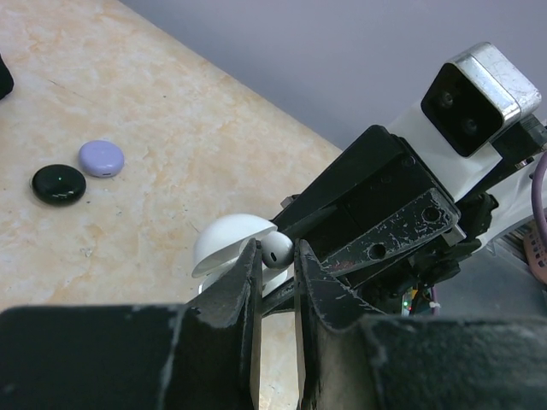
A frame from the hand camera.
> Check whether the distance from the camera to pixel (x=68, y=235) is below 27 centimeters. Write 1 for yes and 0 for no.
0
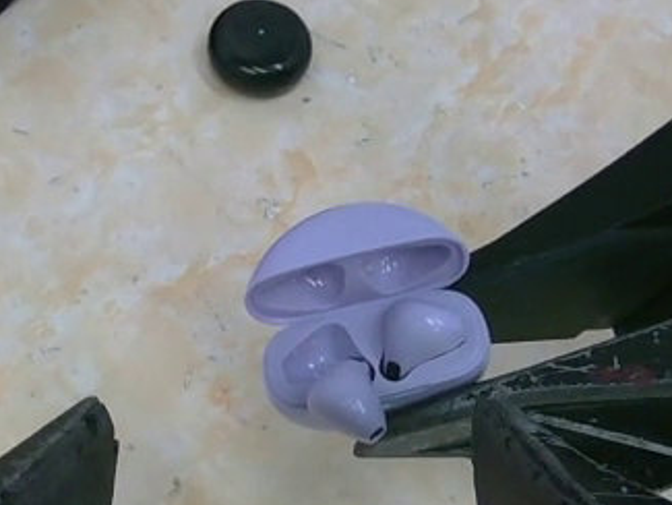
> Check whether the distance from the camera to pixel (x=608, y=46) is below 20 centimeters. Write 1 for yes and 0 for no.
0
